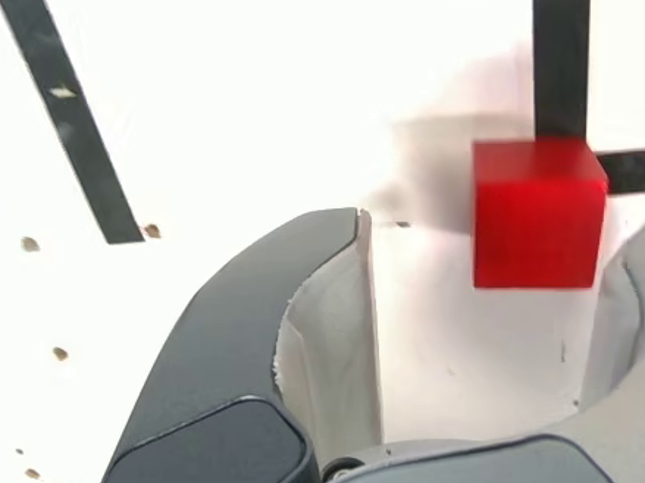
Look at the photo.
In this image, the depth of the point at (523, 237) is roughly 0.181 m.
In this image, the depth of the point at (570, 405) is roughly 0.262 m.
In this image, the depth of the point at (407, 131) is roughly 0.215 m.
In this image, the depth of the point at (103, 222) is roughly 0.264 m.
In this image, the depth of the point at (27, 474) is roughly 0.376 m.
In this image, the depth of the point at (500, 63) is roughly 0.197 m.
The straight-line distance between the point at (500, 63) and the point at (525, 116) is 0.021 m.
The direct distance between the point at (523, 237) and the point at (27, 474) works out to 0.356 m.
